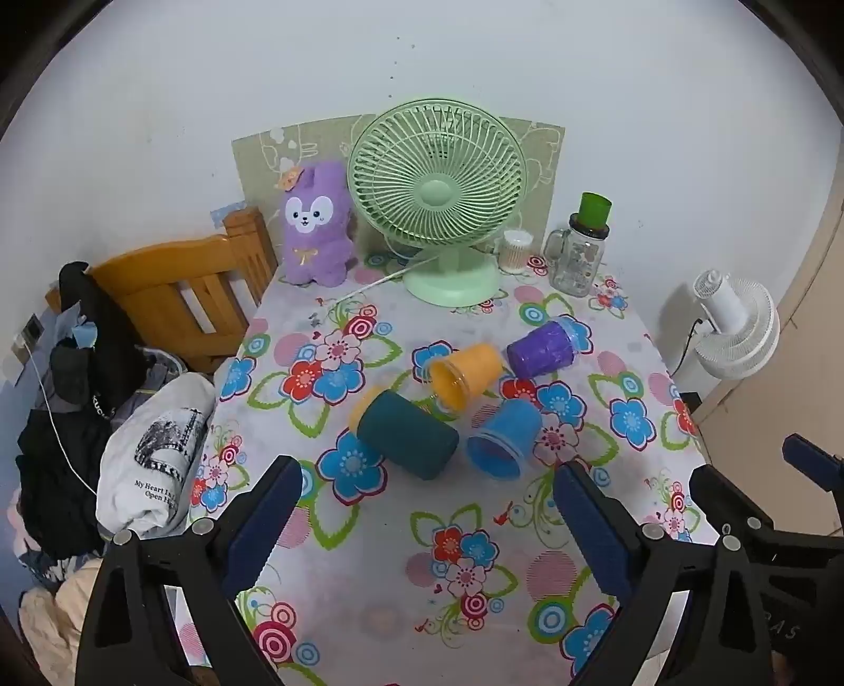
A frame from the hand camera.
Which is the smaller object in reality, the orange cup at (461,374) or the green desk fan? orange cup
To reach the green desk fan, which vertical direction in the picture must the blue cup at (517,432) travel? up
